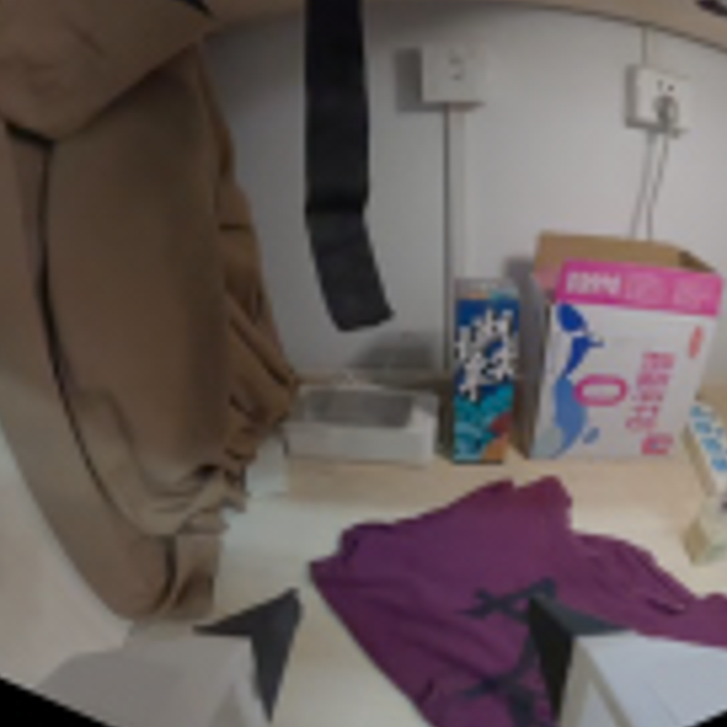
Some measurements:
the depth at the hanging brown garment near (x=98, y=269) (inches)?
11.8 inches

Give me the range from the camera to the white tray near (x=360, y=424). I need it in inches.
24.2 inches

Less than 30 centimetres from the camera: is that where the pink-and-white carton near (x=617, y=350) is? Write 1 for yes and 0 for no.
0

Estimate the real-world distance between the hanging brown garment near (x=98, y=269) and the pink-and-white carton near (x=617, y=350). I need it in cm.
52.4 centimetres

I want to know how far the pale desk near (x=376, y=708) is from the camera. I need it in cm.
32.0 centimetres

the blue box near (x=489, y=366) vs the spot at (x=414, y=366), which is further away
the spot at (x=414, y=366)

